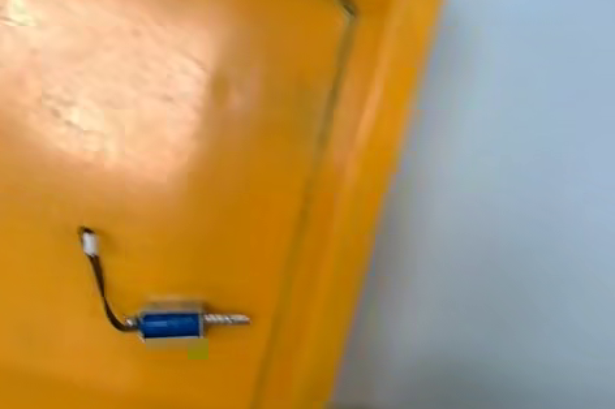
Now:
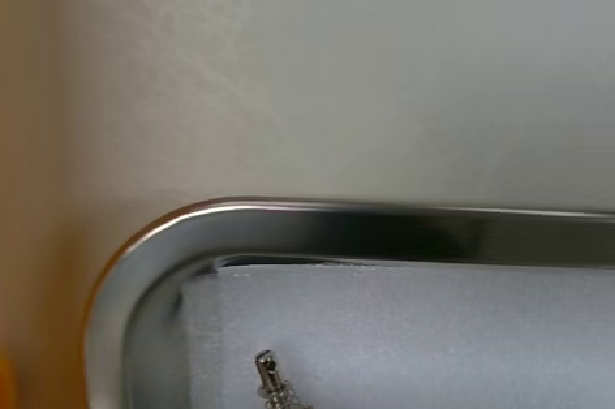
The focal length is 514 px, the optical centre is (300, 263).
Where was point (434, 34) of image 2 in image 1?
[500, 357]
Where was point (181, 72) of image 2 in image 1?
[390, 356]
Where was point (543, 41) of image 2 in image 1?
[543, 366]
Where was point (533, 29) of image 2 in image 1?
[540, 361]
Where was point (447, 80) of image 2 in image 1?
[502, 375]
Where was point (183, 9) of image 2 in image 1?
[397, 331]
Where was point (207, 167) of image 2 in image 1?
[391, 397]
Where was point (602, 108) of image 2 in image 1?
[562, 395]
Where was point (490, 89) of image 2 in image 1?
[519, 381]
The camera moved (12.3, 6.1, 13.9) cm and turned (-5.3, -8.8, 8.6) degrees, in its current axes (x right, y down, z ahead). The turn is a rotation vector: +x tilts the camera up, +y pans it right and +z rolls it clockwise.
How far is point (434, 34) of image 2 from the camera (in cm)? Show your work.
Same point in image 1: (500, 357)
Lens distortion: small
Corrected for the turn = (500, 357) rotated by (5.3, 8.8, -8.6) degrees = (604, 275)
Shift in y = 275 − 34 = 241 px
Pixels from centre = 275 − 263 = 12 px
Depth = (focal length × move down − pixels from centre × move ahead) / shift = (514 × 6.1 − 12 × 13.9) / 241 = (3135.4 − 166.8) / 241 = 2968.6 / 241 = 12.3 cm
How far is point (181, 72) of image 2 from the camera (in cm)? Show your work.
Same point in image 1: (390, 356)
Lens distortion: small
Corrected for the turn = (390, 356) rotated by (5.3, 8.8, -8.6) degrees = (482, 290)
Shift in x = 482 − 181 = 301 px
Pixels from centre = 482 − 300 = 182 px
Depth = (focal length × move right − pixels from centre × move ahead) / shift = (514 × 12.3 − 182 × 13.9) / 301 = (6322.2 − 2529.8) / 301 = 3792.4 / 301 = 12.6 cm
